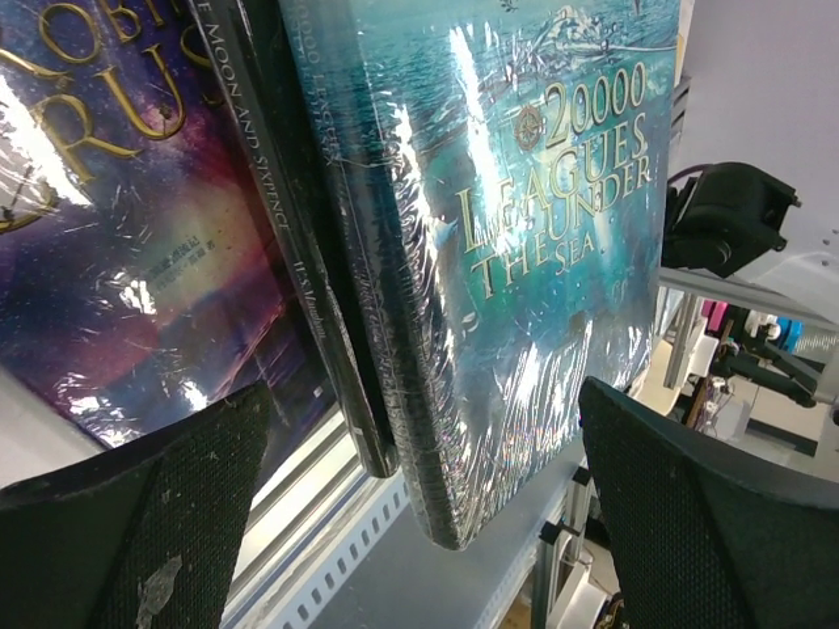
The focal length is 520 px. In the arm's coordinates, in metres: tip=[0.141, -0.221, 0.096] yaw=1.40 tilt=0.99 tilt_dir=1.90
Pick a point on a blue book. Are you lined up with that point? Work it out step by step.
Blue book: at (493, 131)
Spot straight below the gripper: (373, 361)
Error right in the picture ≈ 0.033 m
Error up in the picture ≈ 0.066 m
Picture right, in the arm's axes = (cos(yaw), sin(yaw)) = (cos(1.40), sin(1.40)) = (0.170, 0.985)
Picture up, in the arm's axes = (-sin(yaw), cos(yaw)) = (-0.985, 0.170)
Move = error right * picture right + error up * picture up = 0.033 * (0.170, 0.985) + 0.066 * (-0.985, 0.170) = (-0.059, 0.044) m
Target = tip + move = (0.141, -0.221) + (-0.059, 0.044) = (0.082, -0.177) m
Length of the move = sqrt((-0.059)^2 + 0.044^2) = 0.074 m
Lined up (within 0.02 m)? 0.074 >= 0.02, so no
